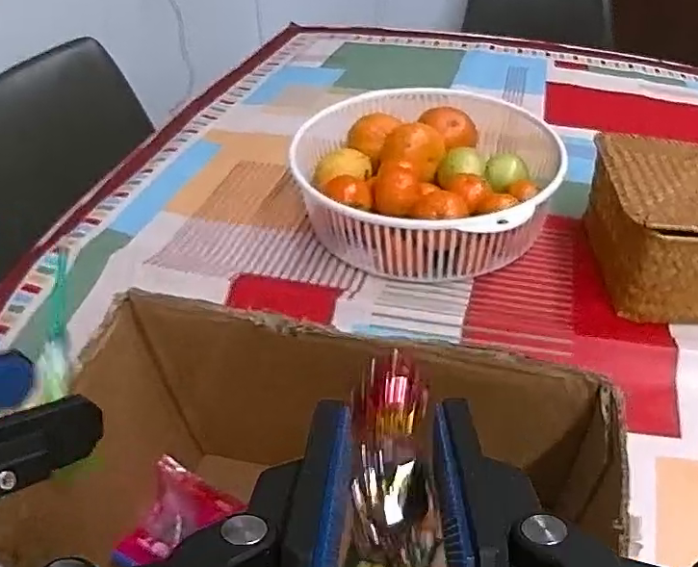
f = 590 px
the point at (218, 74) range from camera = 173 centimeters
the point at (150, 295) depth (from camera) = 28 centimeters
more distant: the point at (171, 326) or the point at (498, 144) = the point at (498, 144)
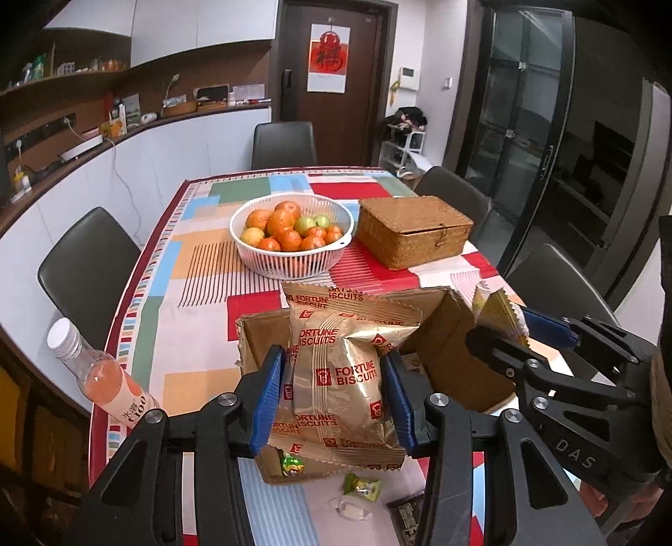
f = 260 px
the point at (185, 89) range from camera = 126 centimeters
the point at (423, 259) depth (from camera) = 54 centimeters
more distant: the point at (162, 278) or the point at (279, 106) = the point at (279, 106)
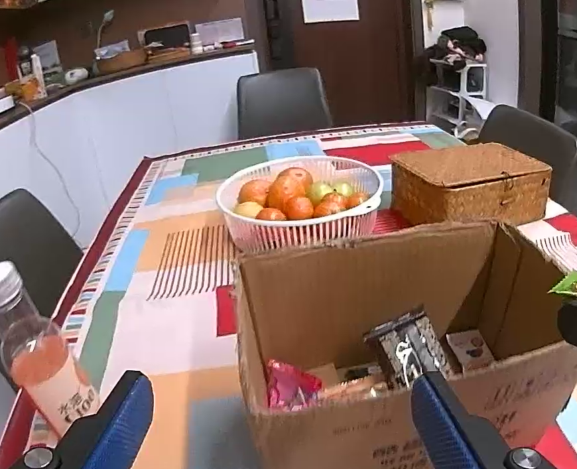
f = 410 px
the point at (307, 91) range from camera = 166 centimeters
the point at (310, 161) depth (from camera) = 74 centimeters
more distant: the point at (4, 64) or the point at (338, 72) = the point at (338, 72)
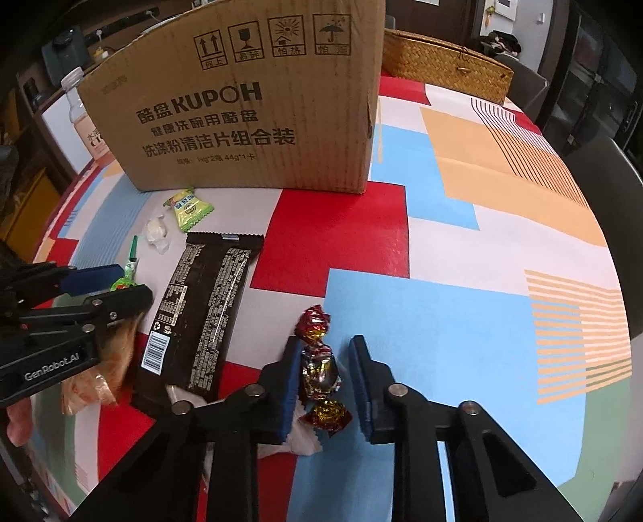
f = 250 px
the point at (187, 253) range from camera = 14 centimeters
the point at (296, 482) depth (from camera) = 9 centimeters
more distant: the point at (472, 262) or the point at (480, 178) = the point at (480, 178)
